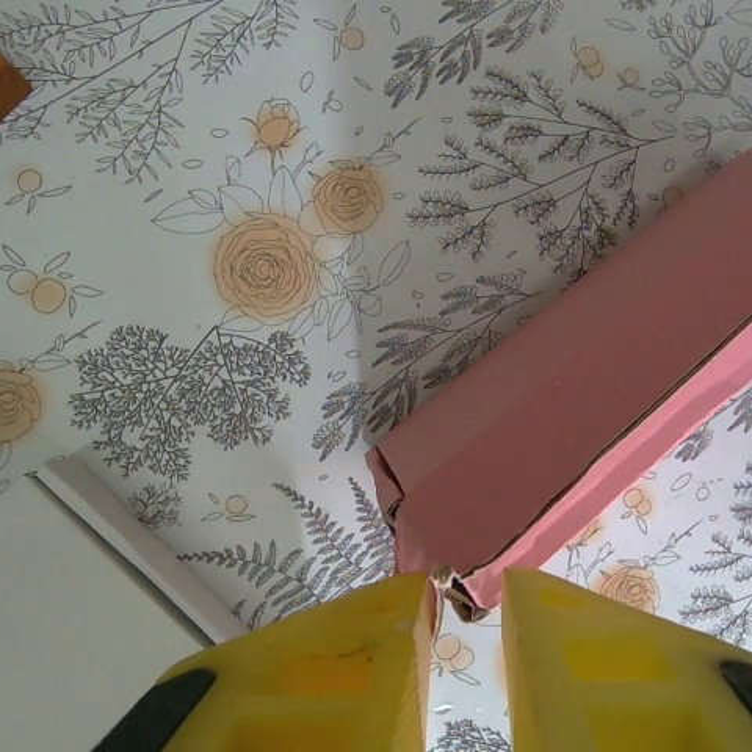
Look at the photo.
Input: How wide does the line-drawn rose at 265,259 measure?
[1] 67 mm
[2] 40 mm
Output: [2]
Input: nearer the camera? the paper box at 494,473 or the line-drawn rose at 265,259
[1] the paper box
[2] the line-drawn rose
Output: [1]
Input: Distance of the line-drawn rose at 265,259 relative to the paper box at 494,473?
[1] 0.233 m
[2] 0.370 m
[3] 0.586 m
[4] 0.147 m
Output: [4]
